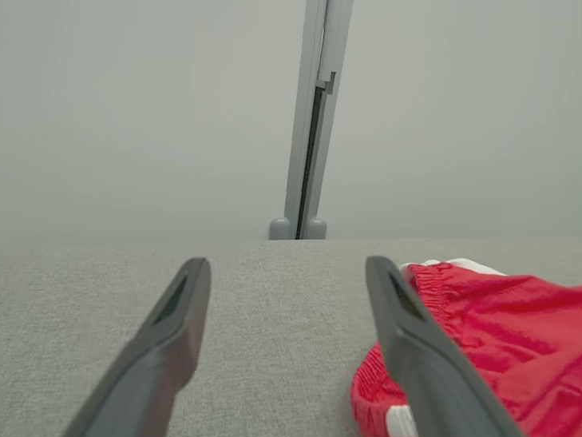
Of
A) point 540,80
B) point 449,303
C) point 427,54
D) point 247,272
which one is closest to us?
point 449,303

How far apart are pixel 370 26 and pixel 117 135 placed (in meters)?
0.432

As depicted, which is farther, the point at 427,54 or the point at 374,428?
the point at 427,54

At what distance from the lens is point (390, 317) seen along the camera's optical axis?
0.273 ft

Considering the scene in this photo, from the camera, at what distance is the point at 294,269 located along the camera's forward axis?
35.6cm

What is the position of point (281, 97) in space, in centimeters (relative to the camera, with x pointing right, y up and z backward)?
(-1.7, 19.7, -64.9)

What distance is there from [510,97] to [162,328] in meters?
0.816

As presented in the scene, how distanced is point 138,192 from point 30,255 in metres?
0.331

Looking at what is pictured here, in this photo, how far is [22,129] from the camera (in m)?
0.590

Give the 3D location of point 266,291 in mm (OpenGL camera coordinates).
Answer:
(-21, -59, -317)

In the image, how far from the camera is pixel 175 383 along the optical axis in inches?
3.04

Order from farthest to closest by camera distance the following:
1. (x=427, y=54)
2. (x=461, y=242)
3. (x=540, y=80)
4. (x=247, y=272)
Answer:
(x=540, y=80), (x=427, y=54), (x=461, y=242), (x=247, y=272)

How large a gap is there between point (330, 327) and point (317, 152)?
18.67 inches

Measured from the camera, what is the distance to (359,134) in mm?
707

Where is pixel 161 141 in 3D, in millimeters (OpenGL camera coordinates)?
(-210, 123, -641)

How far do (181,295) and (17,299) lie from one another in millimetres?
267

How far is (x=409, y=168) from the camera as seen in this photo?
2.479 feet

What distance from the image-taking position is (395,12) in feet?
2.052

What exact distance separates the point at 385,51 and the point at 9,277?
0.599 m

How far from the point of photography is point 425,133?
0.729 m

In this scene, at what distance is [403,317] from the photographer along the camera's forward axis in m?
0.081

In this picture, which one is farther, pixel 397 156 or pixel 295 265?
pixel 397 156
